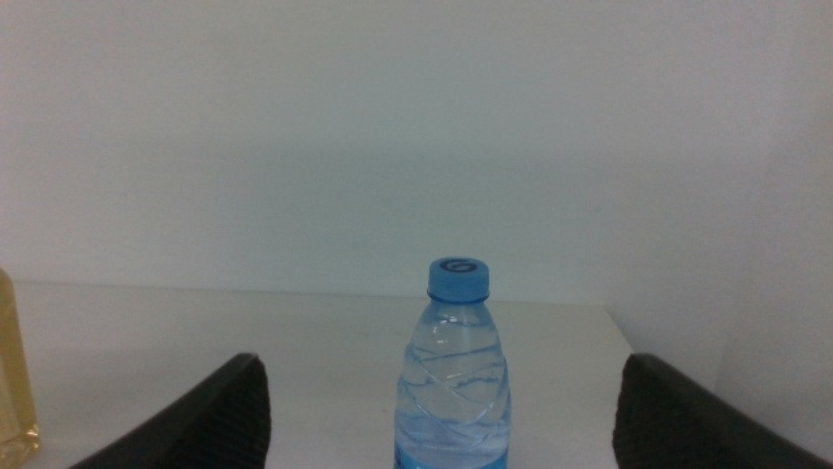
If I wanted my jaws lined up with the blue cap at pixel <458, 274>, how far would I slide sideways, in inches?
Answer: right 0.6
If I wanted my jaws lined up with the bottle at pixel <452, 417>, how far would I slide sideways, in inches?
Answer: right 0.5
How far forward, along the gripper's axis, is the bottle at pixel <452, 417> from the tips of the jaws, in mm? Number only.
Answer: 148
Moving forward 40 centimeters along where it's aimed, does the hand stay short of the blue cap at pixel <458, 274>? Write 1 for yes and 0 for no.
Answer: 0
